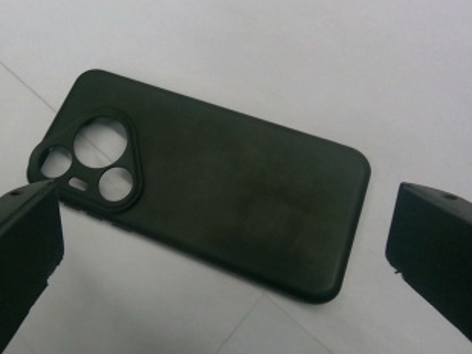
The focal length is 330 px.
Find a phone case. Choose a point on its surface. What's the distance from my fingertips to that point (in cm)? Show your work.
Where the fingertips would meet: at (218, 194), depth ≈ 11.2 cm
Phone case: at (248, 194), depth ≈ 16.1 cm
Forward = object depth − fingertip depth = 16.1 − 11.2 = 4.9 cm
Right of the fingertips ≈ 1.8 cm
Down from the fingertips ≈ 0.3 cm
Total distance = √(forward² + right² + down²) = √(4.9² + 1.8² + 0.3²) = 5.2 cm
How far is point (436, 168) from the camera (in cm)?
16.7
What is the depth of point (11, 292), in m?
0.069
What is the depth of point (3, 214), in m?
0.073
